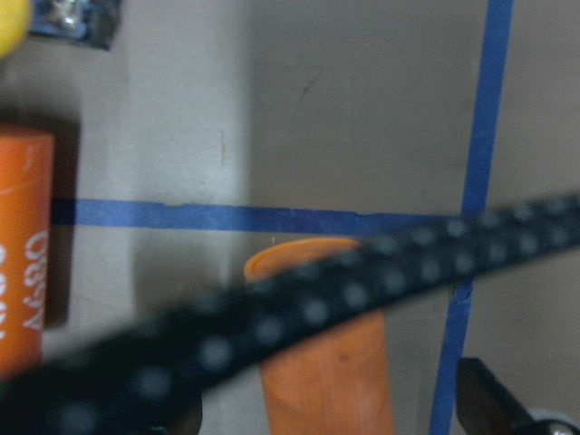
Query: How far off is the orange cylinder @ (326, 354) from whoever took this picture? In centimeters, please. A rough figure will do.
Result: 15 centimeters
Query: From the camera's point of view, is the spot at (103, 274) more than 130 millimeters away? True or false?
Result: True
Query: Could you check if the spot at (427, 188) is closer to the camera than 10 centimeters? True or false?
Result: False
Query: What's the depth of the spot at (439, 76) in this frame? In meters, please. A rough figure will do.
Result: 0.17 meters
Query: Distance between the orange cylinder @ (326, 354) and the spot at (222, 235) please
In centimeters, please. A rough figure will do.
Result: 6 centimeters
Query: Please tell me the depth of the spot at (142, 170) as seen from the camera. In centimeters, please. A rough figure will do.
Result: 16 centimeters
